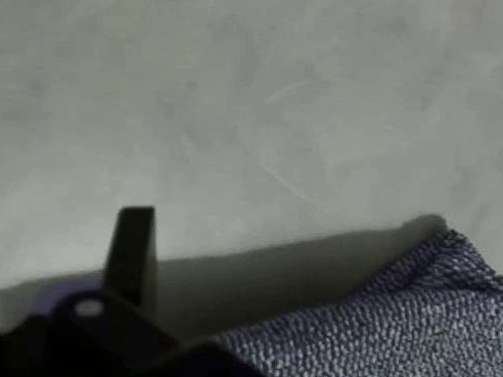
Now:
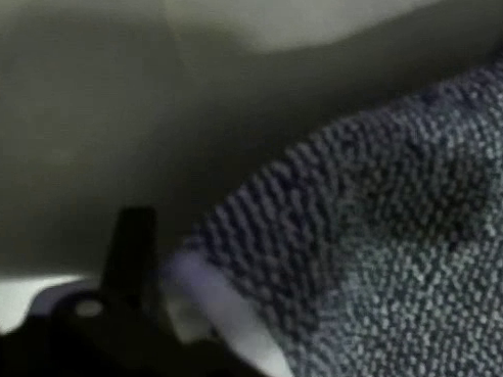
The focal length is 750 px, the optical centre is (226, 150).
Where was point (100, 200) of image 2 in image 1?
hidden
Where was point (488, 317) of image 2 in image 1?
out of view
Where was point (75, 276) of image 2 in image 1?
out of view
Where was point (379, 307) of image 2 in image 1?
out of view
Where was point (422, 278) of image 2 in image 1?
out of view
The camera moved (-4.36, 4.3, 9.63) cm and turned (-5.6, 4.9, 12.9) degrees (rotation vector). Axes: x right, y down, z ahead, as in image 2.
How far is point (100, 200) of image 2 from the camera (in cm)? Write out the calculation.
Same point in image 1: hidden, so can't triangulate
Depth: about 16.5 cm
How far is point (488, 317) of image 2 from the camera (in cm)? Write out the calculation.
Same point in image 1: out of view, so can't triangulate
Depth: about 18.1 cm
